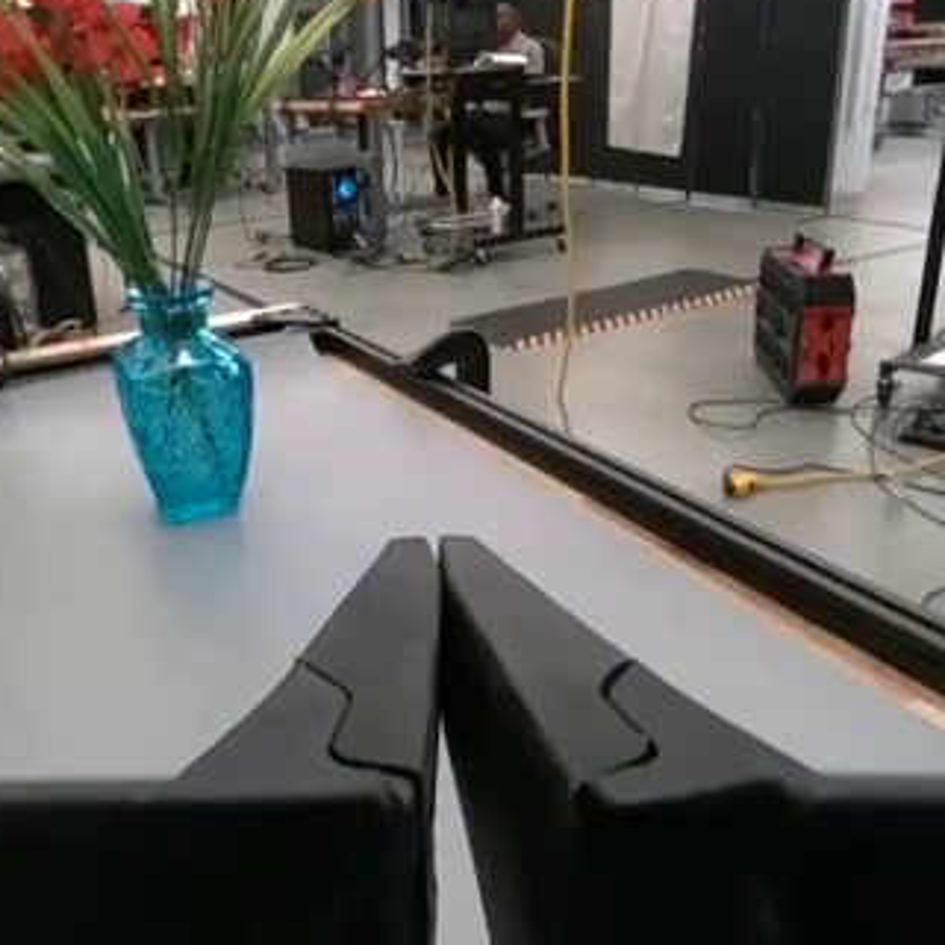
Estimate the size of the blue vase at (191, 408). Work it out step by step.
Real size ≈ 13.1 cm
Edges: (162, 291), (219, 517)
Size in the image = sqrt((219 - 162)^2 + (517 - 291)^2) = 233 px
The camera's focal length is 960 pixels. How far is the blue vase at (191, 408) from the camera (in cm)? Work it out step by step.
Depth = focal length * real size / size in the image = 960 * 13.1 / 233 = 54.0 cm
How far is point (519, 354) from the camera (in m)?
4.17
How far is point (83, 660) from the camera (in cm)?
41.5
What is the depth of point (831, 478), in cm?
285.9
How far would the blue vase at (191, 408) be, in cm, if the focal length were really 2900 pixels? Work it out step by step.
Depth = focal length * real size / size in the image = 2900 * 13.1 / 233 = 163.0 cm
